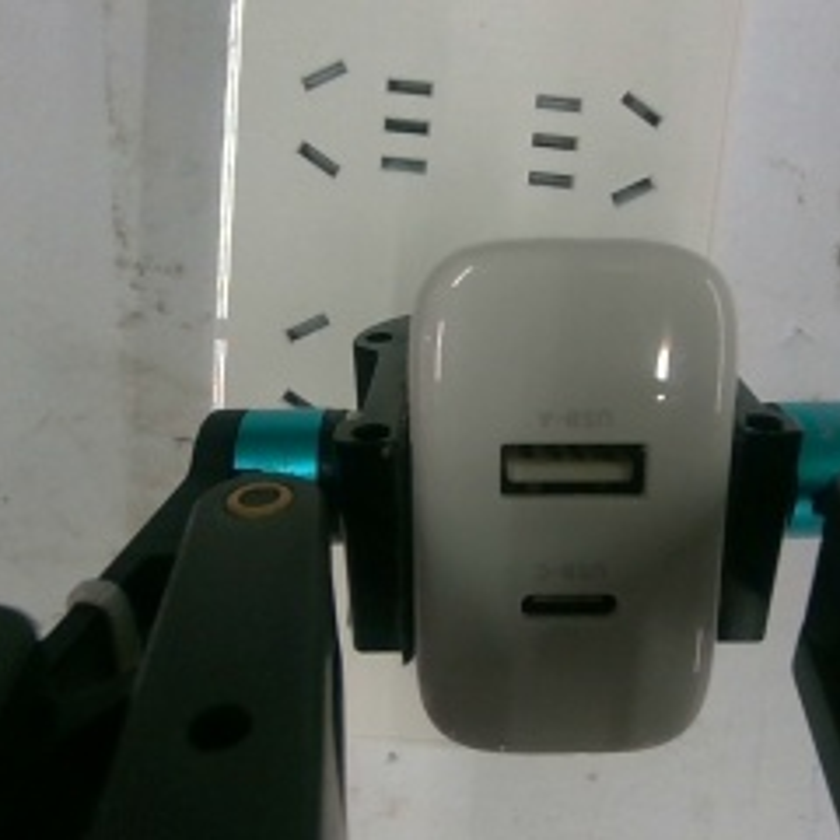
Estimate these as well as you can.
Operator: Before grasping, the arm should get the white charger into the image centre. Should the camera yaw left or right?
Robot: right
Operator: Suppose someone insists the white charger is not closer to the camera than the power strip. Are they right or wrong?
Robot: wrong
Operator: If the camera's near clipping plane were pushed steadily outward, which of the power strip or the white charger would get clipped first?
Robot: the white charger
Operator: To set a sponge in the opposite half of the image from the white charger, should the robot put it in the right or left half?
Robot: left
